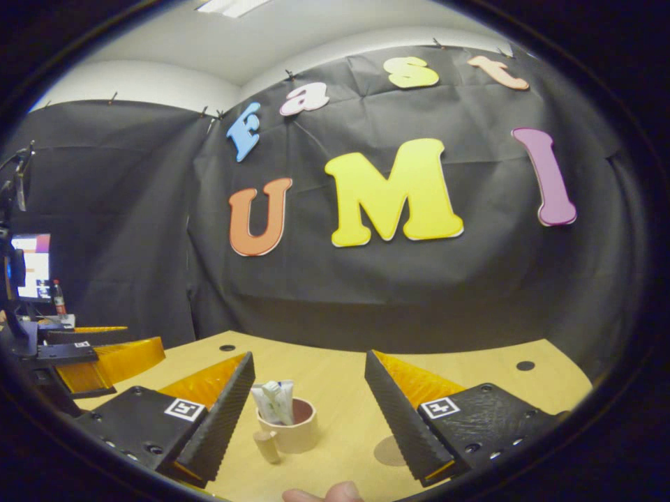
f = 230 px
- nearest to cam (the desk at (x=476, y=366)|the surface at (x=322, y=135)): the desk at (x=476, y=366)
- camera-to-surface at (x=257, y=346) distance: 653 millimeters
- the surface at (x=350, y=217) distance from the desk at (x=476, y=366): 565 millimeters
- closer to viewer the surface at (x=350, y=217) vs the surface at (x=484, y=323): the surface at (x=484, y=323)
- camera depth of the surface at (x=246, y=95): 1140 millimeters
